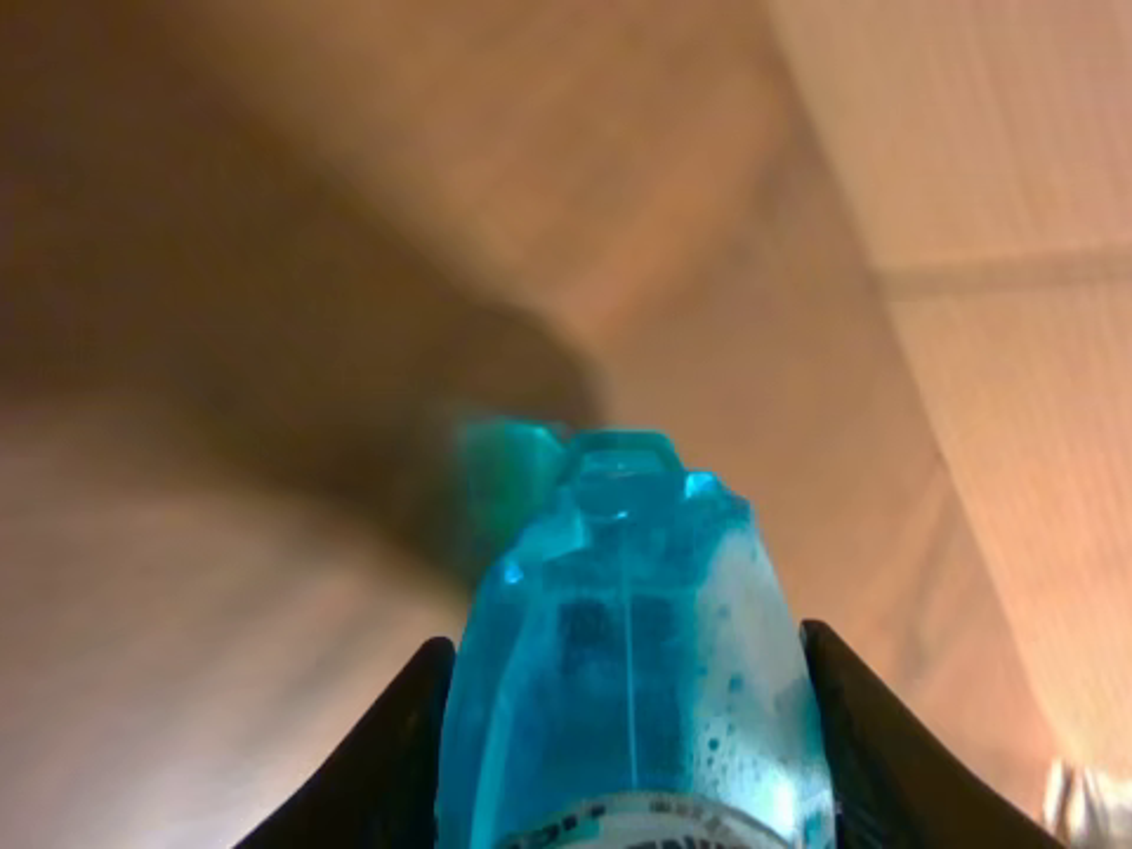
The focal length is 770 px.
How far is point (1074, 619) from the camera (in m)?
0.405
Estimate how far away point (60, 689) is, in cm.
12.8
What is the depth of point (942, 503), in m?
0.375
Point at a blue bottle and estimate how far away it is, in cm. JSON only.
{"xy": [630, 739], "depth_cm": 6.6}
